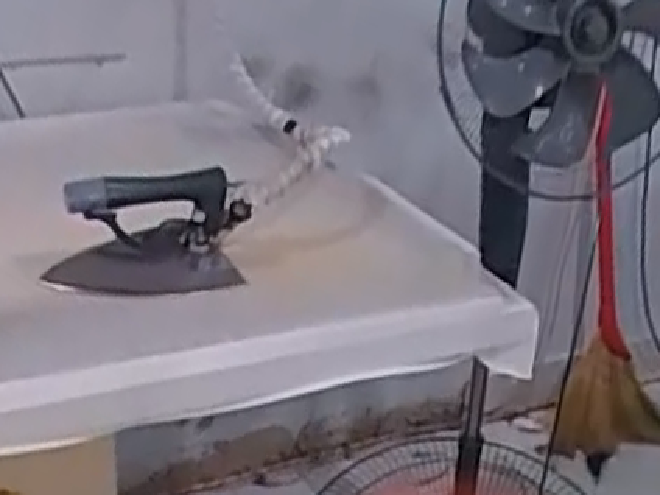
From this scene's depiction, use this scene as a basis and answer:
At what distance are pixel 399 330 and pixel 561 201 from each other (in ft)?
1.573

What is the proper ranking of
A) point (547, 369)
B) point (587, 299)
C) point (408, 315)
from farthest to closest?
point (547, 369), point (587, 299), point (408, 315)

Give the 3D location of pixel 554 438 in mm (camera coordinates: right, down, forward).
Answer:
(540, 458, 2661)

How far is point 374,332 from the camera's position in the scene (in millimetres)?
1124

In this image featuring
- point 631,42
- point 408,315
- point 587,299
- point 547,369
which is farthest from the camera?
point 547,369

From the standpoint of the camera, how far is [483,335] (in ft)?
3.878

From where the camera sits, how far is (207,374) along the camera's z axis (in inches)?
40.80

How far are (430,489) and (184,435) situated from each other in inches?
39.55

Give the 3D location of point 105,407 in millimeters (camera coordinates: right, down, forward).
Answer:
(-207, 147, 1027)

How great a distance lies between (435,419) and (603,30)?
1397 millimetres

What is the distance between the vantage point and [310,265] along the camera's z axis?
1322 mm

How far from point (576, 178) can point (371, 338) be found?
492 mm

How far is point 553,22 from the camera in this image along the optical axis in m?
1.465

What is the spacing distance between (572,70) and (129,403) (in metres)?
0.847

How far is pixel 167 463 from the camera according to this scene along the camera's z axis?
2.358 m

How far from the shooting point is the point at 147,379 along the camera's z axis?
1020mm

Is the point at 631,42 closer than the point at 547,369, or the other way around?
the point at 631,42

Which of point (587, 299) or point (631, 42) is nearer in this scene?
point (631, 42)

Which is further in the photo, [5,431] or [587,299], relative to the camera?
[587,299]

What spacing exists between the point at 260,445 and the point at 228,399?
1.402 meters

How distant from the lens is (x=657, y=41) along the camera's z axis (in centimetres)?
159.9

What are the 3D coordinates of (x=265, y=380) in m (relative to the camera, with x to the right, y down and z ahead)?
(-0.063, 0.130, 1.085)

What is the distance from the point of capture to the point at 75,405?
3.362ft
